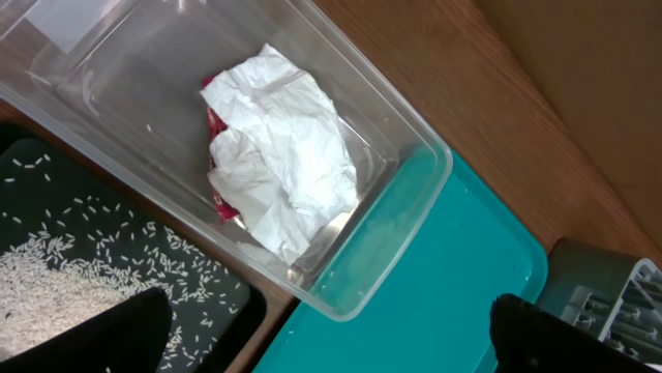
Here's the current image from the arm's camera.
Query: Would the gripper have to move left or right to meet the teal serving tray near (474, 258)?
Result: right
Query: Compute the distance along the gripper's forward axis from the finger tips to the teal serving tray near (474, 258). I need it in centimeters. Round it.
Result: about 30 cm
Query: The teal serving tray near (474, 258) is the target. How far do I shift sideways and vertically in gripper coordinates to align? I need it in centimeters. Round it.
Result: right: 19 cm, down: 22 cm
